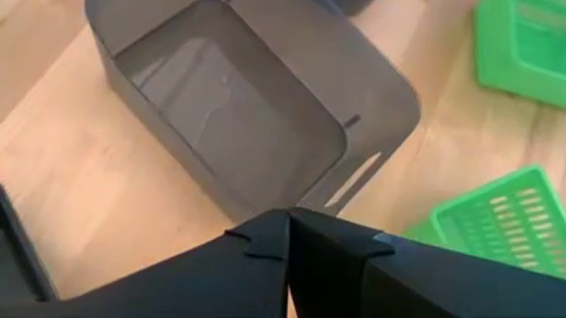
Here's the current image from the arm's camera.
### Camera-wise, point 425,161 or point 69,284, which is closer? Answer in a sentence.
That's point 69,284.

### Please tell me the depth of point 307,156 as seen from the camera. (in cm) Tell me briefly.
34.4 cm.

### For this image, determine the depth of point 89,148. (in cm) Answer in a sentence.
That's 28.6 cm.

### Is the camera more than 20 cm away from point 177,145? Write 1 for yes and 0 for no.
1

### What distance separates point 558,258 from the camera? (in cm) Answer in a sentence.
It's roughly 36.4 cm from the lens.

